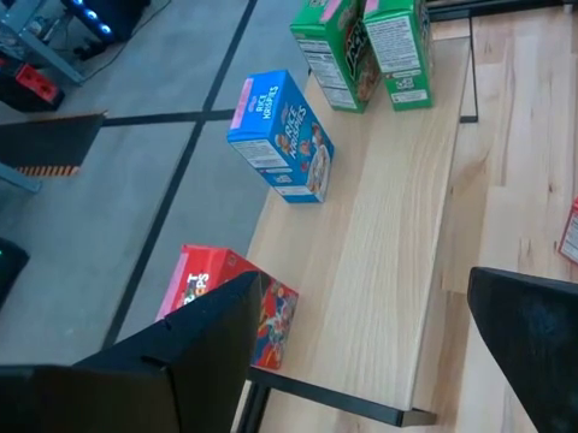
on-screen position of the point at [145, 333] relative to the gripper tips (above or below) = below
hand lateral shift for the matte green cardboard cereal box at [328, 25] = 1 cm to the left
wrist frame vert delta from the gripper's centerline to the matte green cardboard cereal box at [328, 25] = 10 cm up
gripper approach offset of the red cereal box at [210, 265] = 15 cm
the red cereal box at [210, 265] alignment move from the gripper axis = 9 cm to the left, then 7 cm down
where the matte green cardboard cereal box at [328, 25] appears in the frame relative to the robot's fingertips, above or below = above
